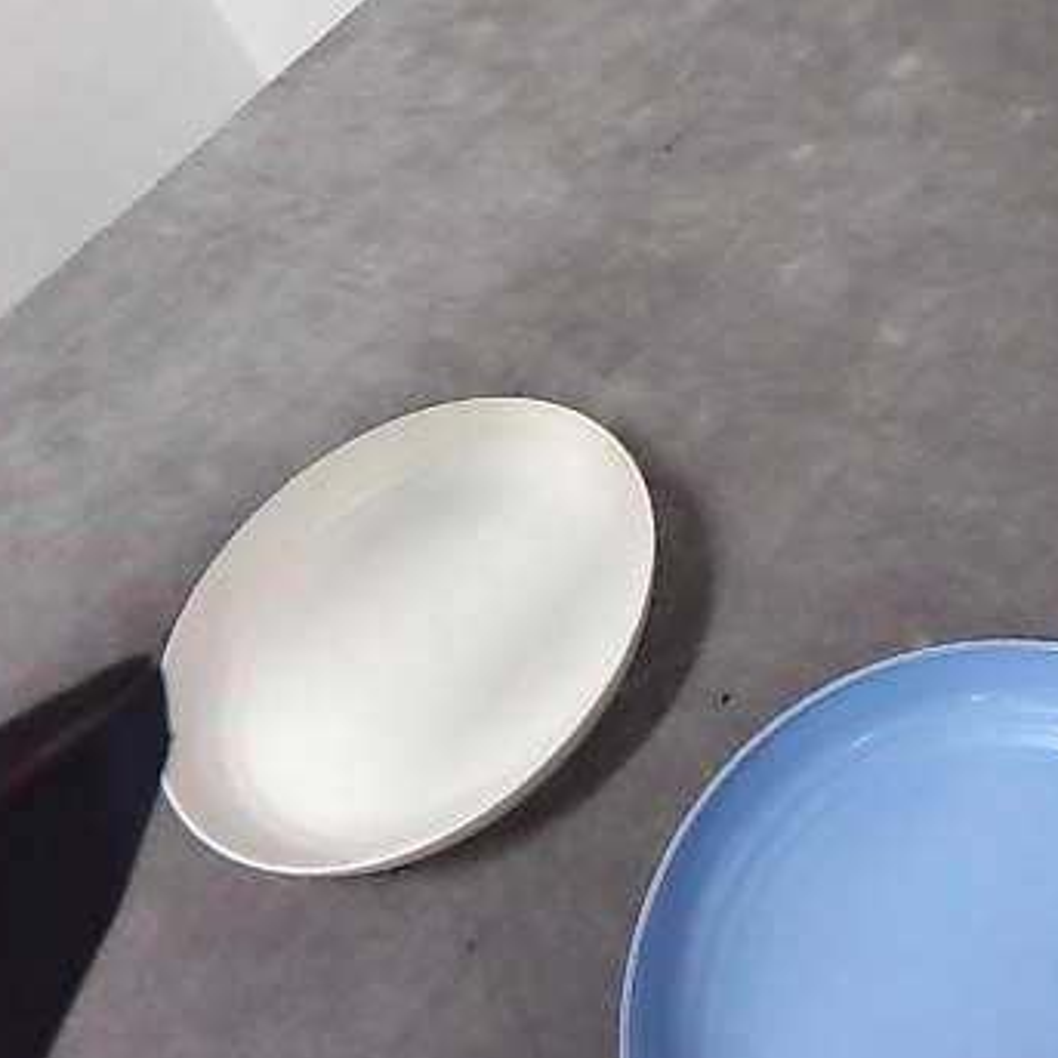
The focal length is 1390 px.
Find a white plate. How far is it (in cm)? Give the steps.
Position in the image: (408, 636)
Edges: (204, 839), (607, 436)
Span in pixels = sqrt((607 - 204)**2 + (839 - 436)**2) = 570 px
Actual span ~ 19.6 cm
Distance from the camera = focal length * actual span / span in pixels = 1390 * 19.6 / 570 = 47.8 cm
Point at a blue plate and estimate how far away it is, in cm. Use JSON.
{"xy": [942, 889], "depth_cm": 38.9}
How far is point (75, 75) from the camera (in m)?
1.415
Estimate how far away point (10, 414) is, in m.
0.723
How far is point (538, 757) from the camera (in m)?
0.456
